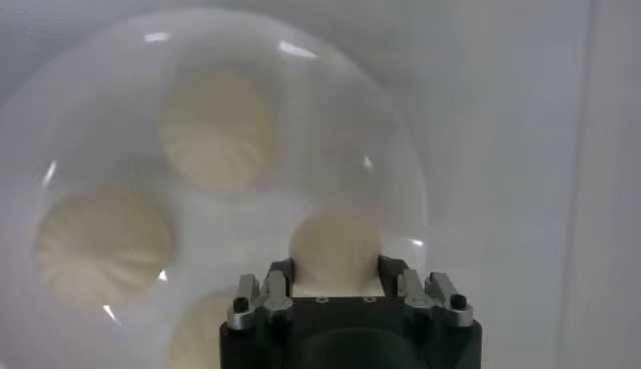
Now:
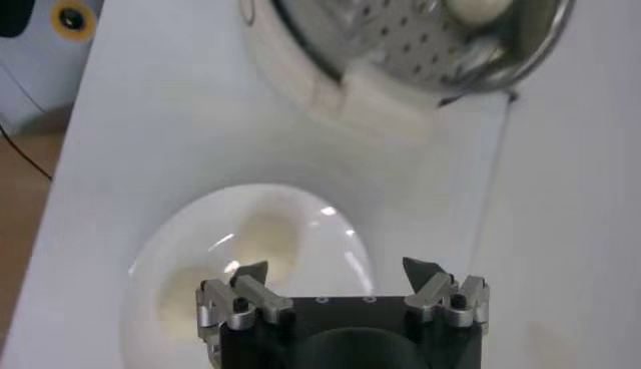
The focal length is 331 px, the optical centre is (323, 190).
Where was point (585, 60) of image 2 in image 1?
out of view
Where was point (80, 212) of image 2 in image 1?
out of view
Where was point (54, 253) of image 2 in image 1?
out of view
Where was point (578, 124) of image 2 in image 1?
out of view
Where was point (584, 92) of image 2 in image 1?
out of view
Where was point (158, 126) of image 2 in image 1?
out of view
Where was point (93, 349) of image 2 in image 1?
out of view
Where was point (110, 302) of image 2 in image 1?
out of view
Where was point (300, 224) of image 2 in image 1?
[269, 85]
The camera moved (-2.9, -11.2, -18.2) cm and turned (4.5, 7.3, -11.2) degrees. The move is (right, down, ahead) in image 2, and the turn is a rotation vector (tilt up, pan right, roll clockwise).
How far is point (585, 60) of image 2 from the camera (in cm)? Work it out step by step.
Same point in image 1: out of view, so can't triangulate
Depth ≈ 48.8 cm
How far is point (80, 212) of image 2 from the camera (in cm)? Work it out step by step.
Same point in image 1: out of view, so can't triangulate
Depth ≈ 35.2 cm
